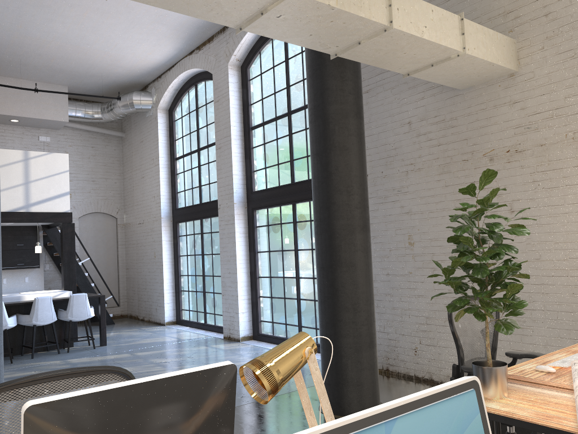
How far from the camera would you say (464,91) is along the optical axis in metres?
5.01

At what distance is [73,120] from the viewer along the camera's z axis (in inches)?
460

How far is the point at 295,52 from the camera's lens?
765cm

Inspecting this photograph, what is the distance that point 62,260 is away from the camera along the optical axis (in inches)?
363

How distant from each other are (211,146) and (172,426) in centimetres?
892

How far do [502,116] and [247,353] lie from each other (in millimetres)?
4748

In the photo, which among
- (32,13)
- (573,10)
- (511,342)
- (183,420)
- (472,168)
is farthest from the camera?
(32,13)

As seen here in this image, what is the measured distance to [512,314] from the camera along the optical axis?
7.55ft

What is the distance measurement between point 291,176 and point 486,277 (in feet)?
17.9

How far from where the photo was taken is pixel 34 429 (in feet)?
3.21

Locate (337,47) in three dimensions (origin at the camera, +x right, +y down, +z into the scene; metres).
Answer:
(0.37, -1.35, 3.81)

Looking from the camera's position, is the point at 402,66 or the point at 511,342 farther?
the point at 511,342

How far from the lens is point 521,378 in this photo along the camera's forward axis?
2648 mm

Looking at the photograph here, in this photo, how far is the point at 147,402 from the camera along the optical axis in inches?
43.7

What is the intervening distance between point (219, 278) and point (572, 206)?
6591mm

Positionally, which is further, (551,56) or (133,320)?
(133,320)

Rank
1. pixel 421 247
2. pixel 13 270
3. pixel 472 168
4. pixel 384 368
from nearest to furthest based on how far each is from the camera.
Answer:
pixel 472 168, pixel 421 247, pixel 384 368, pixel 13 270

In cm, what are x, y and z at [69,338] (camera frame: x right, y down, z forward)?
(-359, 186, 819)

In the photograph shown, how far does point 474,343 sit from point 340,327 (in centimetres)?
130

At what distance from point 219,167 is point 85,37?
3.31 meters

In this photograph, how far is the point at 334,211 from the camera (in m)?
4.50

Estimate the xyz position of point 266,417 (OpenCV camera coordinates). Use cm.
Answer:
(-21, 173, 450)
